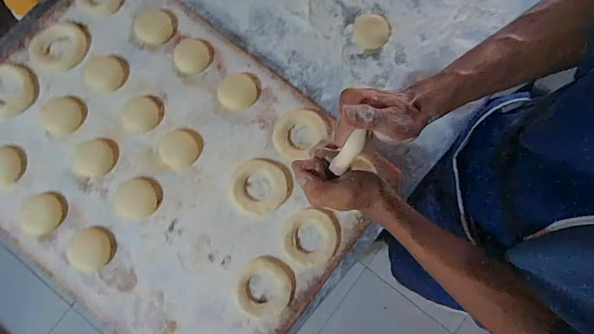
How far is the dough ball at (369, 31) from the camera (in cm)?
53.9
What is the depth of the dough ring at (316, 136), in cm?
50.1
